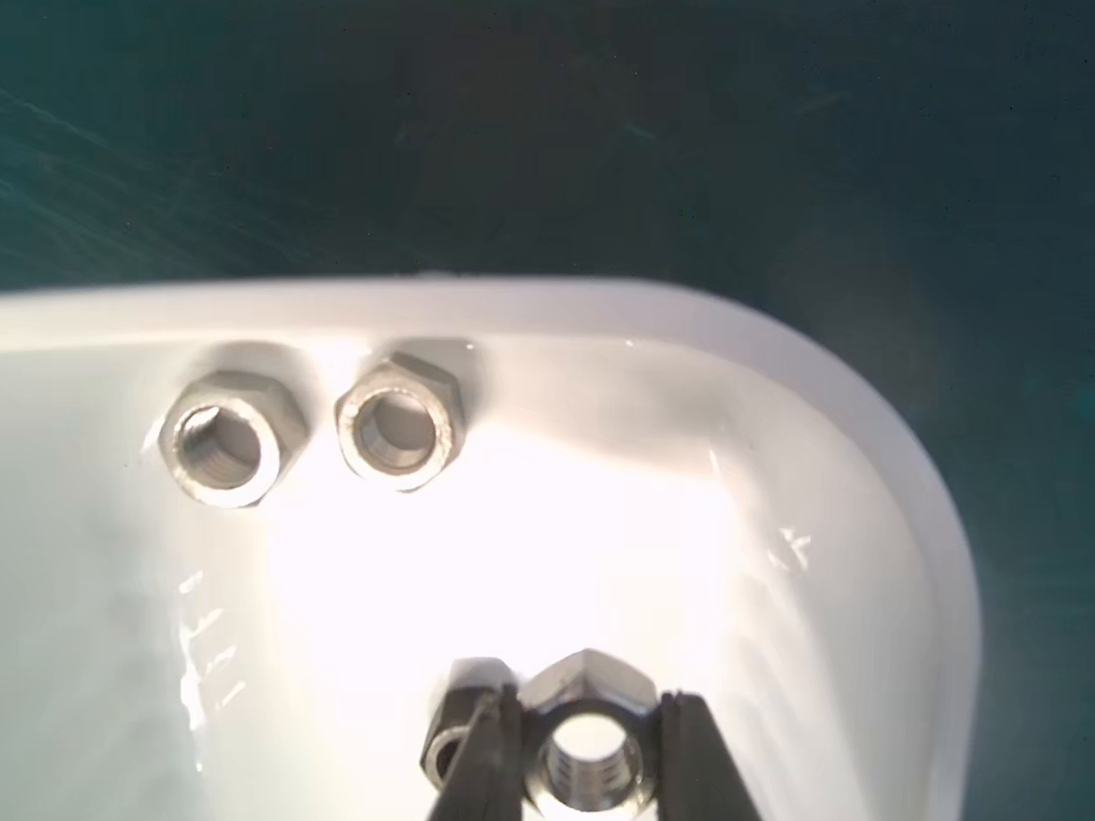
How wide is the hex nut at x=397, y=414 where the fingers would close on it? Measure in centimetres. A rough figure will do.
3
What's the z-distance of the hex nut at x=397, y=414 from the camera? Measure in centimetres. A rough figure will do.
13
